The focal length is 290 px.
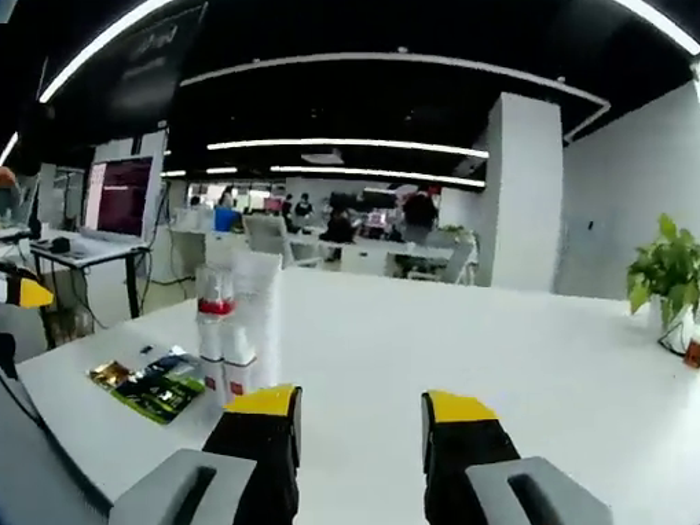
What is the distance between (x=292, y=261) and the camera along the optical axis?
211.6cm

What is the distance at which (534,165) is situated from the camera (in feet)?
7.923

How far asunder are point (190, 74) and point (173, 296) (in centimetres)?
277.5

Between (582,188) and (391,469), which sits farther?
(582,188)

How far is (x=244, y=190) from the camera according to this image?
4661 millimetres

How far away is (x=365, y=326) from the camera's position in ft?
2.042

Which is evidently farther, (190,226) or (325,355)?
(190,226)

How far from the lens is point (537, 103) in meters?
2.335

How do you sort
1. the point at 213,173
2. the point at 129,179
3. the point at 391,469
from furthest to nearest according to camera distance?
the point at 213,173 > the point at 129,179 > the point at 391,469

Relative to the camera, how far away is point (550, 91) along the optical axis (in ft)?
7.489

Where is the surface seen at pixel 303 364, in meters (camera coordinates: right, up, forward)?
(-0.073, -0.159, 0.428)

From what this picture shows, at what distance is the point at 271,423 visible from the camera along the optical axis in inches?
3.09

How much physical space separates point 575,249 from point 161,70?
3789 millimetres

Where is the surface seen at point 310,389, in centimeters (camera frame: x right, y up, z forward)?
(-5.4, -17.0, 36.0)

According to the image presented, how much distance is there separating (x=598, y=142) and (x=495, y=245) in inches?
73.15

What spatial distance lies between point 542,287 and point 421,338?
8.678ft

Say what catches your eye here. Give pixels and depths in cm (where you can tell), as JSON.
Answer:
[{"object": "red-banded bottle", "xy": [213, 326], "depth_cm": 25.5}, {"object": "potted plant", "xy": [671, 268]}, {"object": "taller bottle", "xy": [239, 349], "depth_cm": 25.6}]

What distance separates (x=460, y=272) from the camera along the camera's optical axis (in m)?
1.965
